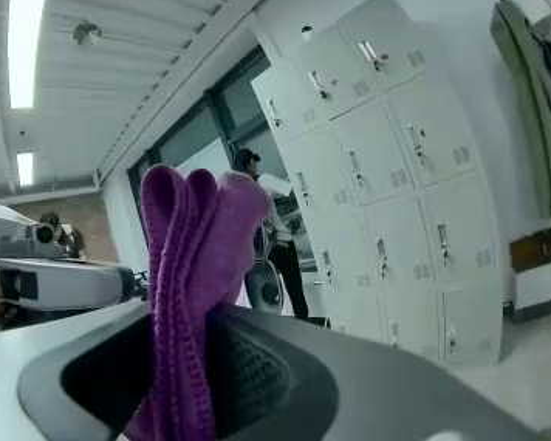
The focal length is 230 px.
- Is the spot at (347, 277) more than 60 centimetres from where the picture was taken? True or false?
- True.
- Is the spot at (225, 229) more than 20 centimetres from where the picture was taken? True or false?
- False.
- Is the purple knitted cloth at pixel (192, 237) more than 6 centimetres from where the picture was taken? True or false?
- True.
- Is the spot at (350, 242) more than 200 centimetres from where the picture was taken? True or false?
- False.
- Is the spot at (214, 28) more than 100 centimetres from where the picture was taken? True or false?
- True.
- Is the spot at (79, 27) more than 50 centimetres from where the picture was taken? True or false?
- True.
